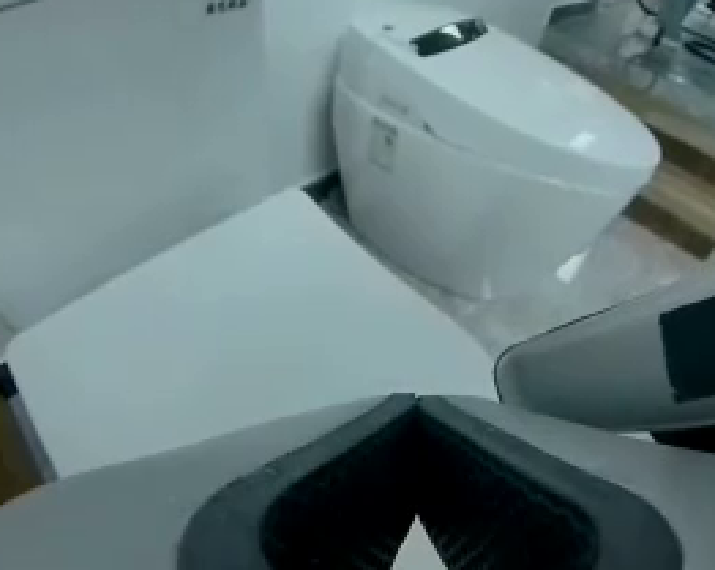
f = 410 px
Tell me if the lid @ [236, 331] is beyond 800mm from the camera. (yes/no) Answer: No.
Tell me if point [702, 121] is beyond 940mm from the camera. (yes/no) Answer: Yes.
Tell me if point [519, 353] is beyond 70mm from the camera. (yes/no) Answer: Yes.
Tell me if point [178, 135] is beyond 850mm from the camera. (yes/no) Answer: No.
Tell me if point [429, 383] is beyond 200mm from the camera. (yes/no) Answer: Yes.
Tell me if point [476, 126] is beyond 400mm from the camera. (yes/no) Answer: Yes.
